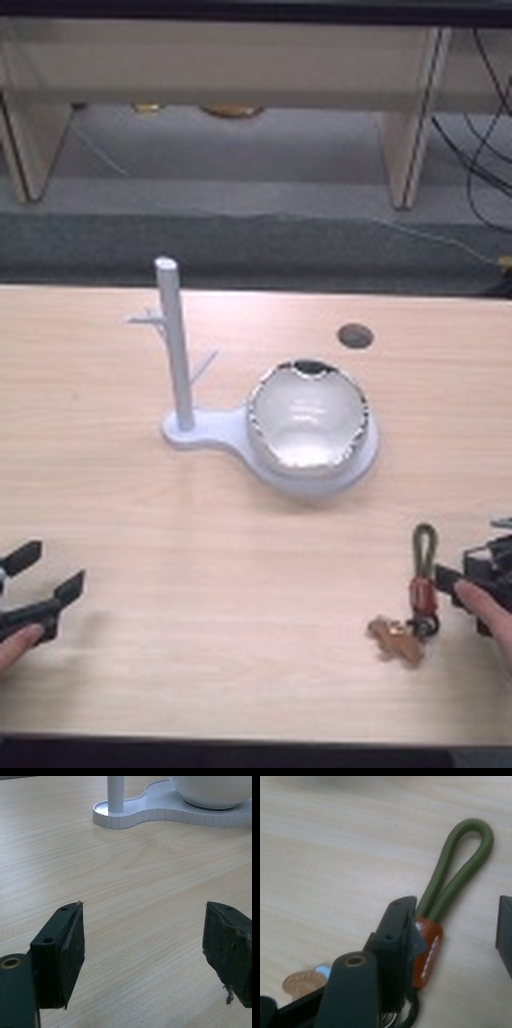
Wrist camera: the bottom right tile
What's the z-distance of the spot at column 505, row 829 from the camera? Use millimeters. A rough figure will do.
Roughly 146mm.
Depth to the spot at column 440, row 834, please. Use millimeters. A rough figure will do.
Roughly 161mm.
How much distance lies between the keychain at pixel column 452, row 873 and the spot at column 505, row 829, point to point? Use millimeters. A rough figure will do.
Roughly 42mm.
